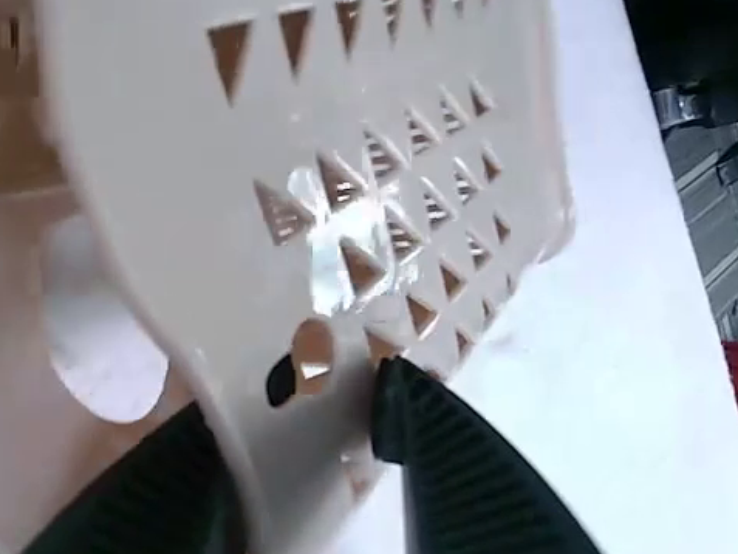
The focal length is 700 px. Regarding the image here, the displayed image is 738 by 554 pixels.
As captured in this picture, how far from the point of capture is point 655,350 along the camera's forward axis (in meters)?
0.329

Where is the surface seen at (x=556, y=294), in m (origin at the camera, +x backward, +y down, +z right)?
(-0.295, 0.008, 0.078)

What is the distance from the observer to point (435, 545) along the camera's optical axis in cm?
8.6

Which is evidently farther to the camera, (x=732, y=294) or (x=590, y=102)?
(x=732, y=294)

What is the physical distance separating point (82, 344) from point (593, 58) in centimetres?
23.4

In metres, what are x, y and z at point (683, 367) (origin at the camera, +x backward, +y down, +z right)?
(-0.340, 0.044, 0.151)

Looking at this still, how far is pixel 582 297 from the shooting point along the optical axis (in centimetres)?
30.3

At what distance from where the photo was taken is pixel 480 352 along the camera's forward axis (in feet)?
0.898

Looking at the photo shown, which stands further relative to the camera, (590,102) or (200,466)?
(590,102)

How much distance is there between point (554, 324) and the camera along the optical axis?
29.5cm

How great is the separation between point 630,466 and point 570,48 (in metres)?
0.186

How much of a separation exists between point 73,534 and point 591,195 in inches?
10.36

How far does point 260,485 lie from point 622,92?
26.5 centimetres

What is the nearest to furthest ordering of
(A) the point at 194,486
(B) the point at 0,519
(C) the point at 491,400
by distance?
(A) the point at 194,486, (B) the point at 0,519, (C) the point at 491,400

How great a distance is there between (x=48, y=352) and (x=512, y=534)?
146 millimetres

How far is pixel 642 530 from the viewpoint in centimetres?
32.6

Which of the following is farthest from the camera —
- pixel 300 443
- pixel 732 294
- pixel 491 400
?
pixel 732 294

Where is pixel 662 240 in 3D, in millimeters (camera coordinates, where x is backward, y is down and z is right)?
(-330, -17, 137)

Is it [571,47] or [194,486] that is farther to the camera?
[571,47]

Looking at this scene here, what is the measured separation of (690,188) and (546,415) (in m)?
1.452

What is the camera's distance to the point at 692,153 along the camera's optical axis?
61.84 inches

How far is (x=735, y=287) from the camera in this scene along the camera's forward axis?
167.7 cm

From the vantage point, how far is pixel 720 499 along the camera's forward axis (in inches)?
14.04
